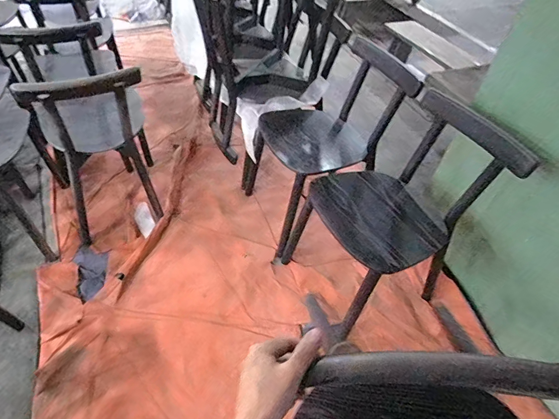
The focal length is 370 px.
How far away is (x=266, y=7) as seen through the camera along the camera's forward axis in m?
2.431

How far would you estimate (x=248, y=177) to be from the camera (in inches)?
74.83

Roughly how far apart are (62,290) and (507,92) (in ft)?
5.746

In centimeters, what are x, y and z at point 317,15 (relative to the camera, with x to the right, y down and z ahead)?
(16.8, -90.5, 177.2)

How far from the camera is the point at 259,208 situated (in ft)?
6.228

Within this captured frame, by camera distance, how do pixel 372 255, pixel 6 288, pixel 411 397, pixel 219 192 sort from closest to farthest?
1. pixel 411 397
2. pixel 372 255
3. pixel 6 288
4. pixel 219 192

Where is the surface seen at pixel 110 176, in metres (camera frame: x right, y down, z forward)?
(-0.914, -0.180, 1.911)

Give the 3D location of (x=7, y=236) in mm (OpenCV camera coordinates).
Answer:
(-1242, 120, 1565)

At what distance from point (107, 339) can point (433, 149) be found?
2.192 meters

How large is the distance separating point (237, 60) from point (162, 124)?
96.7 cm

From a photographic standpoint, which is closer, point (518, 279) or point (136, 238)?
point (518, 279)

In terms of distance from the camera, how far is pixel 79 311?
4.547 feet

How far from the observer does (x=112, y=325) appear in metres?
1.369

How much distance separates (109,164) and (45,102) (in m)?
0.829

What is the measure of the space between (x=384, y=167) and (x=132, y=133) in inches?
63.48

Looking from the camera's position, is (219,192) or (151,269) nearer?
(151,269)

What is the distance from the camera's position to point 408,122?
260.7 cm

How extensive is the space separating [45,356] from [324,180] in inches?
47.36

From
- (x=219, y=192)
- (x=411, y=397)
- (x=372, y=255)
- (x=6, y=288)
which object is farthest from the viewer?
(x=219, y=192)

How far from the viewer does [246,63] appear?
5.600 ft

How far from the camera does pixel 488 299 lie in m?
1.525

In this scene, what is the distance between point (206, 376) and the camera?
4.318 feet

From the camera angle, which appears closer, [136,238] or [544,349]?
[544,349]
